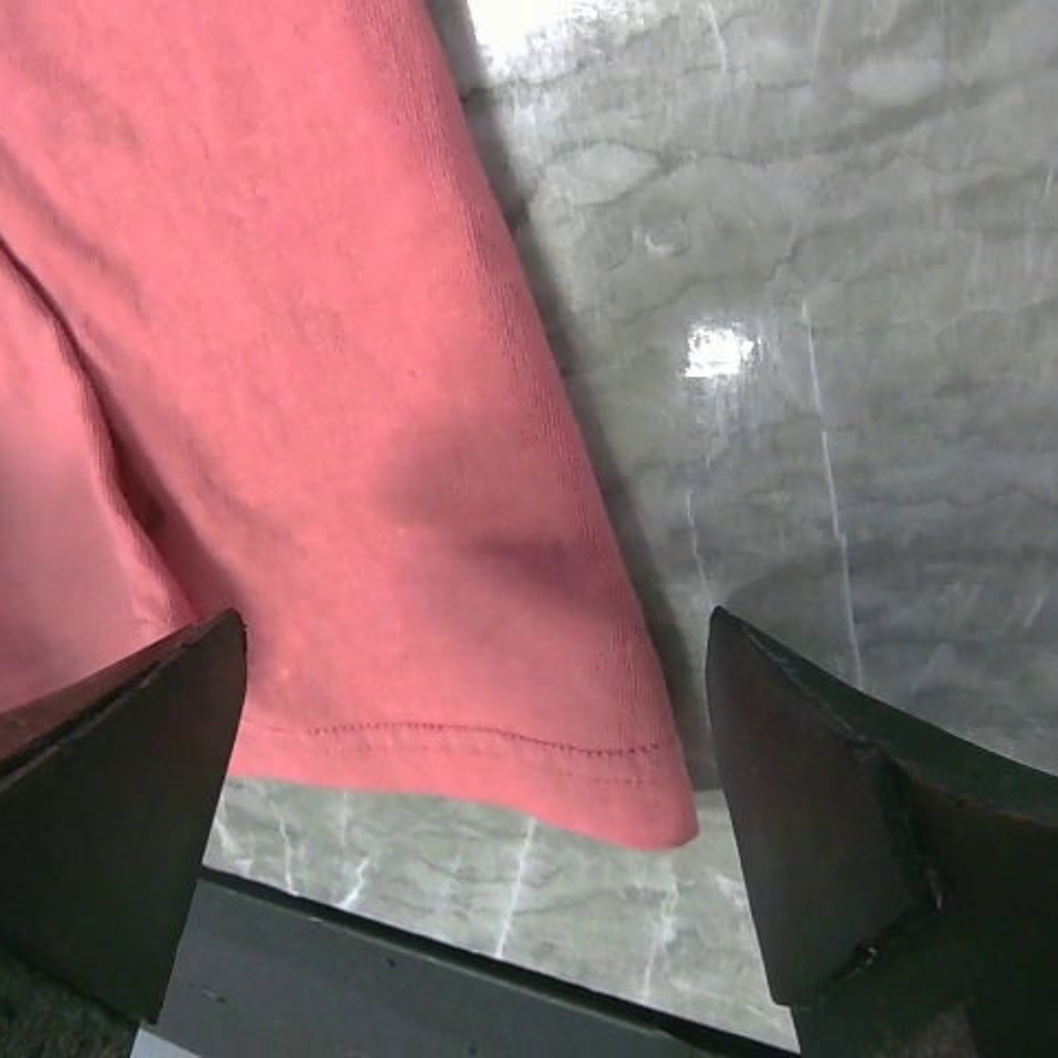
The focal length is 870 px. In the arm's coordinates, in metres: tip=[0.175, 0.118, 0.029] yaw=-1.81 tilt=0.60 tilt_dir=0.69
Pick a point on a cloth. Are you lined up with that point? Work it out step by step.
Cloth: pixel (164, 336)
Where the gripper would land if it went straight down: (507, 594)
Offset right in the image ≈ -0.077 m
Offset up in the image ≈ 0.038 m
Image right, in the arm's axes = (cos(yaw), sin(yaw)) = (cos(-1.81), sin(-1.81)) = (-0.237, -0.972)
Image up, in the arm's axes = (-sin(yaw), cos(yaw)) = (0.972, -0.237)
Move = offset right × image right + offset up × image up = -0.077 × (-0.237, -0.972) + 0.038 × (0.972, -0.237) = (0.055, 0.066) m
New position = tip + move = (0.175, 0.118) + (0.055, 0.066) = (0.230, 0.184) m
Length of the move = √(0.055² + 0.066²) = 0.086 m
Lined up (within 0.02 m)? 0.086 ≥ 0.02, so no
